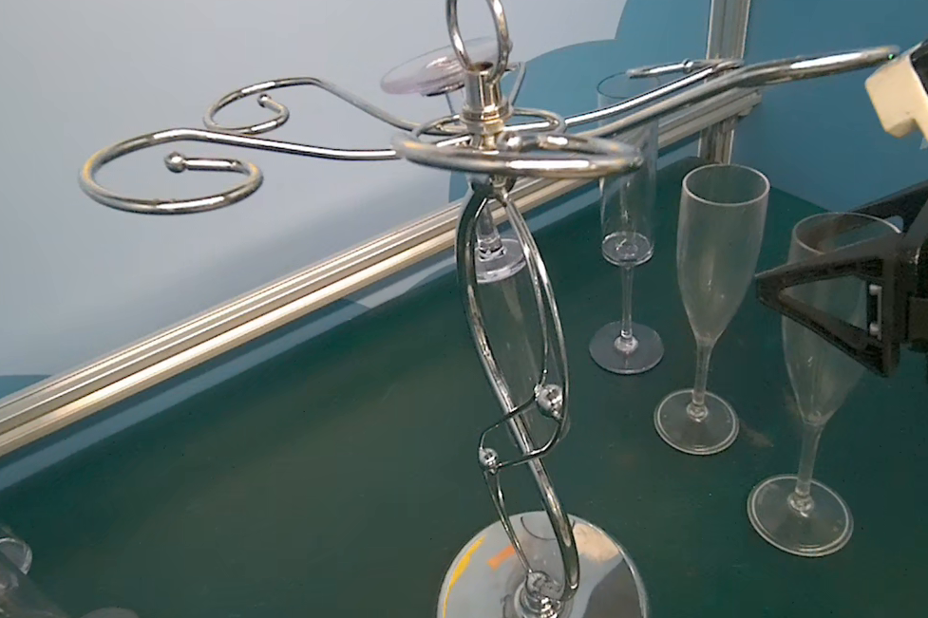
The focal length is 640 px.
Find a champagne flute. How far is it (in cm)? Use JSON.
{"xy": [725, 189], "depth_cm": 43.0}
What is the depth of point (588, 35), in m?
0.718
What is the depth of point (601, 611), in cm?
40.7
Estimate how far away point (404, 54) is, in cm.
60.7
